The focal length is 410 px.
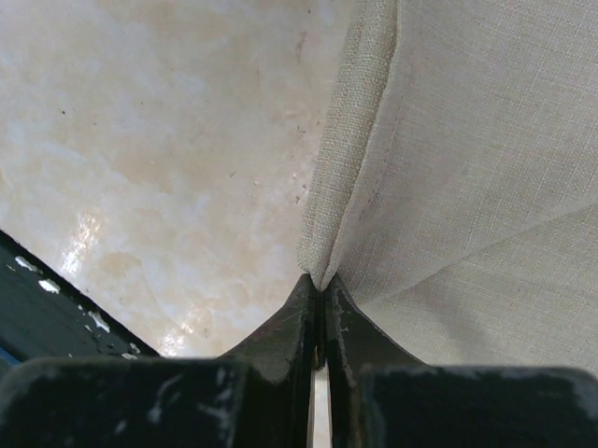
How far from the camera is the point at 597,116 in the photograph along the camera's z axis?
0.133 metres

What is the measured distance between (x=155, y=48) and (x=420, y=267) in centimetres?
14.3

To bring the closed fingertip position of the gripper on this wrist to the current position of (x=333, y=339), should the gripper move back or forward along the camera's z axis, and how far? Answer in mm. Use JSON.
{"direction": "back", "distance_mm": 60}

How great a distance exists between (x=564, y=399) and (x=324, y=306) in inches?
3.25

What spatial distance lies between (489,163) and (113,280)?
0.612 feet

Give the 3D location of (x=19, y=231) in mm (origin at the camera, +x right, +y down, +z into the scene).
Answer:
(-144, 4, 220)

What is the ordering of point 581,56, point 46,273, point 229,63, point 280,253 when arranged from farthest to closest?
1. point 46,273
2. point 280,253
3. point 229,63
4. point 581,56

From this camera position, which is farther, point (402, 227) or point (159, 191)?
point (159, 191)

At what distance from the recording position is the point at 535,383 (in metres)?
0.031

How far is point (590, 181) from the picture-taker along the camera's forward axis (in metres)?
0.139

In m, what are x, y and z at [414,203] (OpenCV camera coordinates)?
(0.046, -0.008, 0.159)

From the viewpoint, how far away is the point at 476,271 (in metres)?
0.162

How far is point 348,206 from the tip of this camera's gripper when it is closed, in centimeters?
3.1

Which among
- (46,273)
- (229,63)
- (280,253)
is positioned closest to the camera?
(229,63)

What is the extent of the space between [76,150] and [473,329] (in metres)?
0.198

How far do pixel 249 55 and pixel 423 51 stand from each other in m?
0.068

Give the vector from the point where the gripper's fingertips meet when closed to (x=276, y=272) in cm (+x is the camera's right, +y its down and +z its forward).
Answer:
(-1.9, 0.1, 4.1)

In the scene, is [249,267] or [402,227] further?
[249,267]

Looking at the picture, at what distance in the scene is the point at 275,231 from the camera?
0.601 feet

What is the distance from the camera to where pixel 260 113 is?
16.9cm

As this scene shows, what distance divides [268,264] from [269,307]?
22 mm

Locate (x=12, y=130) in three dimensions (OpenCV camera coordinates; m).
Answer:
(-0.135, -0.044, 0.202)

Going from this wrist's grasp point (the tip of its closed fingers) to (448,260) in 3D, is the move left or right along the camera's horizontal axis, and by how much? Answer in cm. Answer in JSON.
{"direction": "right", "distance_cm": 5.3}

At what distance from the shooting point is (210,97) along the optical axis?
0.172 metres

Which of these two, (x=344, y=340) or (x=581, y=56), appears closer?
(x=344, y=340)

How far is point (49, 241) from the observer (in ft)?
0.712

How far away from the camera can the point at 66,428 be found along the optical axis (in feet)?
0.103
